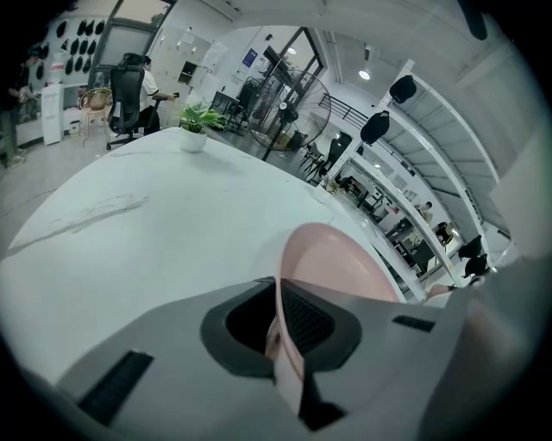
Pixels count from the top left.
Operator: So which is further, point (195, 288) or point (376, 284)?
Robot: Point (376, 284)
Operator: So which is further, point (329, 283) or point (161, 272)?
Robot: Point (329, 283)
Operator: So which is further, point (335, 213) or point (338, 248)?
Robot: Point (335, 213)
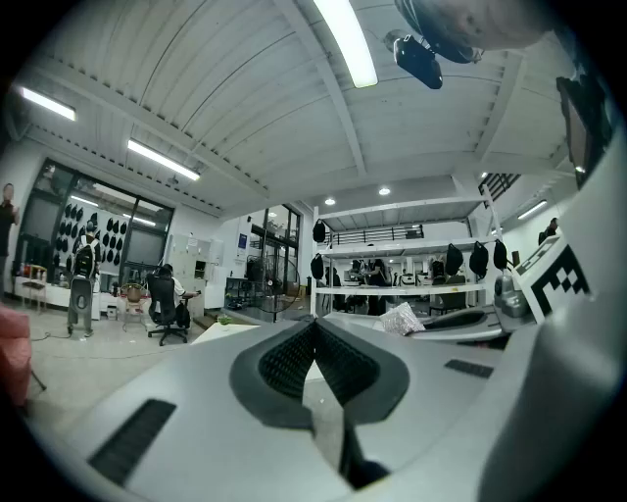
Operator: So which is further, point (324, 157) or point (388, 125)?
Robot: Point (324, 157)
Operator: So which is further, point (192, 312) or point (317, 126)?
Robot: Point (192, 312)
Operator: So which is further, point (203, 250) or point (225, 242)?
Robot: Point (225, 242)
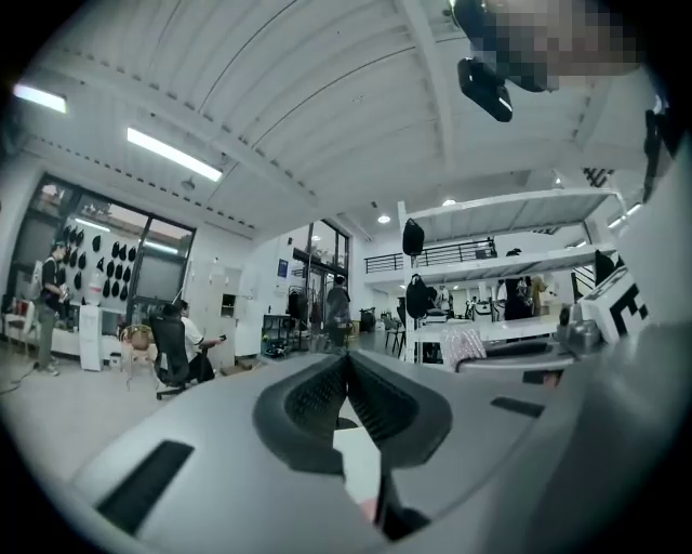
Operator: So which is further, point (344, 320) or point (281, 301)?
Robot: Point (281, 301)
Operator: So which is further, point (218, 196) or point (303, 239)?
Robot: Point (303, 239)
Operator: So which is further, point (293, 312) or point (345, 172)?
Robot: Point (293, 312)
